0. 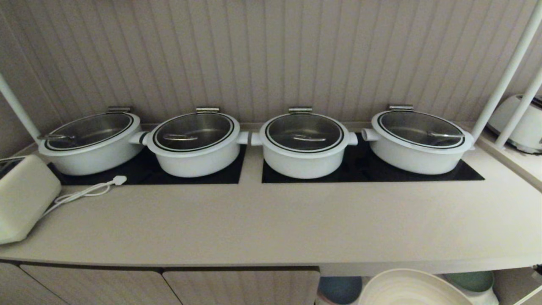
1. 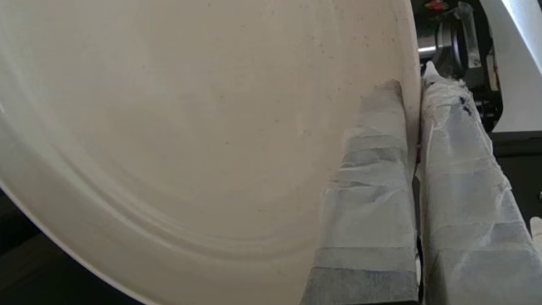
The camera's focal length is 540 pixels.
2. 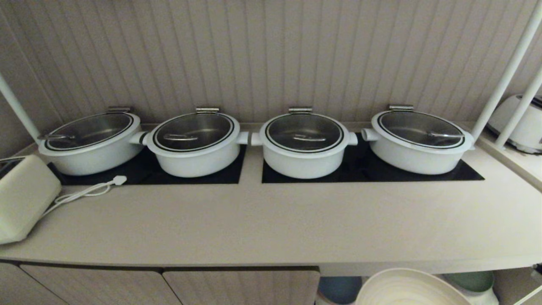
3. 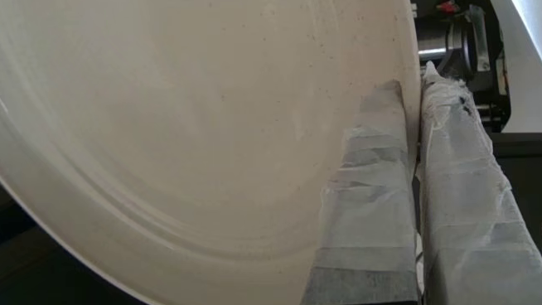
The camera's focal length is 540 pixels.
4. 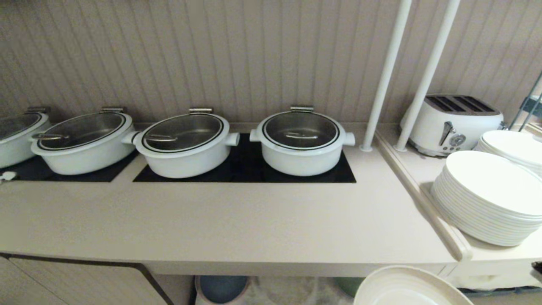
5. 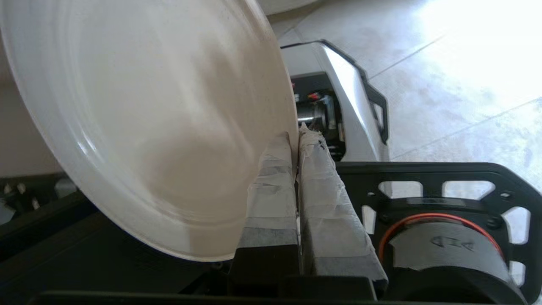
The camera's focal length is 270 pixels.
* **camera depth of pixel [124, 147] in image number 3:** 0.242 metres
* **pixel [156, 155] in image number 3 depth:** 0.240 metres
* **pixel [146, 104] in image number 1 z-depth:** 0.235 metres
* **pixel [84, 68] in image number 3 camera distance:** 0.236 metres
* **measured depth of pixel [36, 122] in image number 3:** 0.241 metres
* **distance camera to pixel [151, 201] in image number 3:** 0.242 metres
